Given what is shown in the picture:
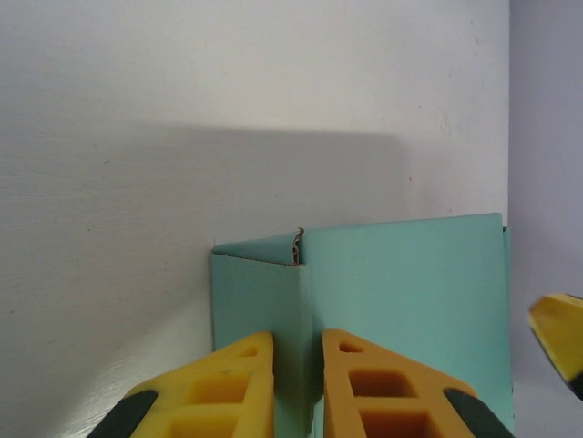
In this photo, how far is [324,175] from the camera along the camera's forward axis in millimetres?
160

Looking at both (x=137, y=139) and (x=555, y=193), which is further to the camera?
(x=555, y=193)

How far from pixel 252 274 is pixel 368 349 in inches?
1.31

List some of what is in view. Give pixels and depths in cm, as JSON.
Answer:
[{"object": "paper box", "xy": [401, 293], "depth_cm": 10.6}]

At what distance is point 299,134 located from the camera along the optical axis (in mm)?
145

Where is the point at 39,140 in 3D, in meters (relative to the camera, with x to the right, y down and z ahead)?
(-0.053, -0.017, 0.075)

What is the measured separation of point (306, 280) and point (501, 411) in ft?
0.40

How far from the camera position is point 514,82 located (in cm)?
60.9

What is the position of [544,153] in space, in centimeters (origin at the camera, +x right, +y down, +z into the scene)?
(42.9, -10.9, 59.3)

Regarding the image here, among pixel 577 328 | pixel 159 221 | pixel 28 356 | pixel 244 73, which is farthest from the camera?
pixel 577 328

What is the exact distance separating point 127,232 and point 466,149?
35.8cm

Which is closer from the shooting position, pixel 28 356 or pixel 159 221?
pixel 28 356

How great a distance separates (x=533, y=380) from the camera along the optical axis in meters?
0.63

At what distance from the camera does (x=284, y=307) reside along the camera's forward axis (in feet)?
0.27

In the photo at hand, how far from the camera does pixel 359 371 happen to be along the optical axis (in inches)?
2.77

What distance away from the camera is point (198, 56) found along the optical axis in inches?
4.16

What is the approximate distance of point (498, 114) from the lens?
0.49 meters

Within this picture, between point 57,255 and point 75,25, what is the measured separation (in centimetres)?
5.2
